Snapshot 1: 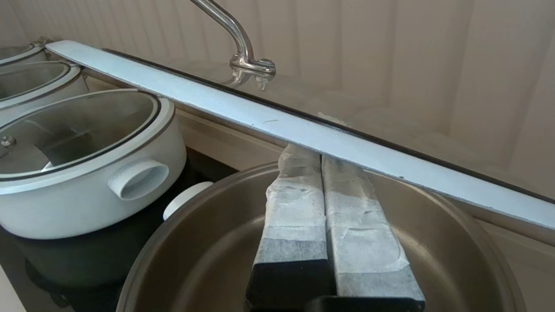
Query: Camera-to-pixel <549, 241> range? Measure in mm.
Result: 379
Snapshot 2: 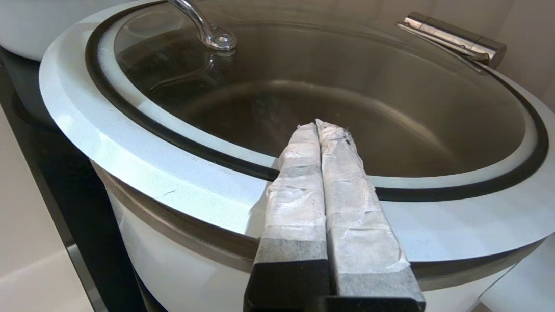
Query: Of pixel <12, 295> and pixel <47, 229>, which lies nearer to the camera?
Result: pixel <12, 295>
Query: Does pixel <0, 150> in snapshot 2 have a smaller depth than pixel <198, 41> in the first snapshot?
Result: Yes
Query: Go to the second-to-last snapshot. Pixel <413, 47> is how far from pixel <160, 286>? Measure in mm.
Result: 373
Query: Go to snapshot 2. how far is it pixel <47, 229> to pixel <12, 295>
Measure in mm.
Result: 53
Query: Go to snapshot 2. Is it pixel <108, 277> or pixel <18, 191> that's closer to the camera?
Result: pixel <108, 277>
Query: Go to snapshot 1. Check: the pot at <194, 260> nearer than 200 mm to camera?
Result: No
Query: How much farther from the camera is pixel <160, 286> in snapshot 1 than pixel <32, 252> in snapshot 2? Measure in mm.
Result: 82
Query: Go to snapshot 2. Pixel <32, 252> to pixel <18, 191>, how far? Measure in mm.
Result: 71
